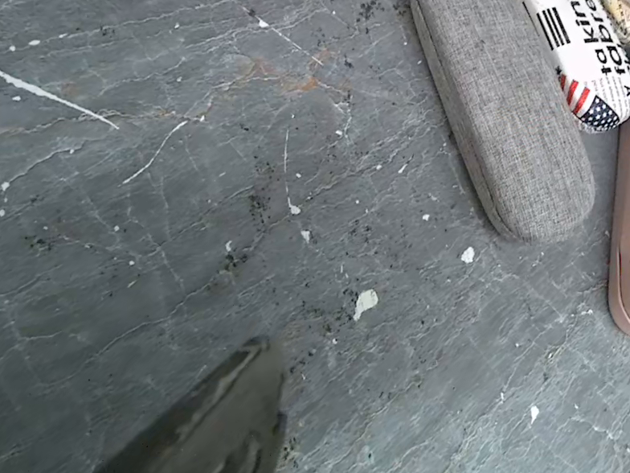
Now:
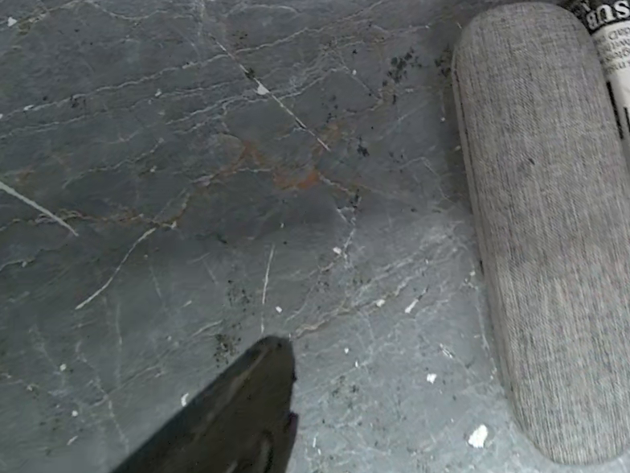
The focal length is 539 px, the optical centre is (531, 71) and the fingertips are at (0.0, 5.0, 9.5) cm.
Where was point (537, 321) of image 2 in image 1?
[504, 138]
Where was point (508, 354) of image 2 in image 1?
[487, 169]
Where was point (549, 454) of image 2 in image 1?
[526, 233]
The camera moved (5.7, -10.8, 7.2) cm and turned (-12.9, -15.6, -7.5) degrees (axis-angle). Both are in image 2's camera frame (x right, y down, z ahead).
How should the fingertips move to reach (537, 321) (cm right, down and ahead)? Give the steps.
In image 1: (504, 138)
Lens distortion: small
Corrected for the turn = (504, 138) rotated by (12.9, 15.6, 7.5) degrees = (652, 22)
Parallax in y = 22 - 321 = -299 px
Pixels from centre = 22 - 71 = -49 px
Depth = (focal length × move down - pixels from centre × move ahead) / parallax = (539 × (-10.8) - (-49) × 7.2) / (-299) = (-5821.2 - (-352.8)) / (-299) = -5468.4 / (-299) = 18.3 cm
Right of the camera ≈ 0.2 cm
Down from the camera ≈ 8.0 cm
Offset = (right, down, depth) - fingertips = (0.2, 8.0, 18.3) - (0.0, 5.0, 9.5) = (0.2, 3.0, 8.8) cm
Is that point where the fingertips would close? no
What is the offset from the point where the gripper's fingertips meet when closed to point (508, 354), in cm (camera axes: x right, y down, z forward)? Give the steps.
In image 1: (487, 169)
Lens distortion: small
Corrected for the turn = (487, 169) rotated by (12.9, 15.6, 7.5) degrees = (630, 50)
Parallax in y = 50 - 354 = -304 px
Pixels from centre = 50 - 71 = -21 px
Depth = (focal length × move down - pixels from centre × move ahead) / parallax = (539 × (-10.8) - (-21) × 7.2) / (-304) = (-5821.2 - (-151.2)) / (-304) = -5670 / (-304) = 18.7 cm
Right of the camera ≈ -0.8 cm
Down from the camera ≈ 9.2 cm
Offset = (right, down, depth) - fingertips = (-0.8, 9.2, 18.7) - (0.0, 5.0, 9.5) = (-0.8, 4.2, 9.2) cm
Is that point where the fingertips would close? no
